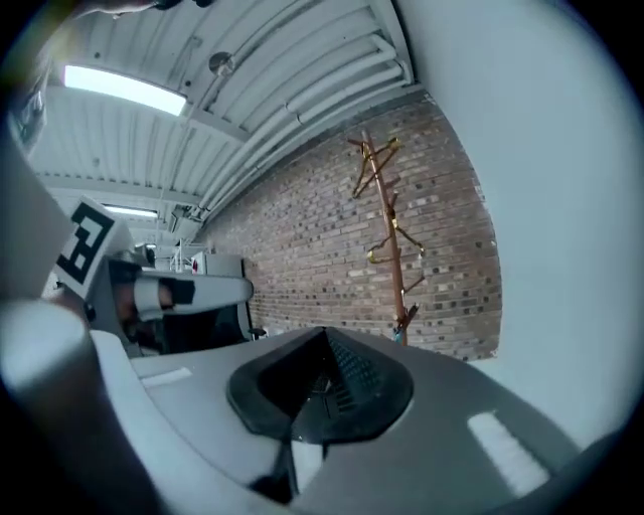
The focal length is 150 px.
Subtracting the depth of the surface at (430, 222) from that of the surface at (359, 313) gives 25.3 cm.
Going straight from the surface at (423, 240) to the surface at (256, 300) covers 188.4 cm.
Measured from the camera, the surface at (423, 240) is 85.6 cm away.
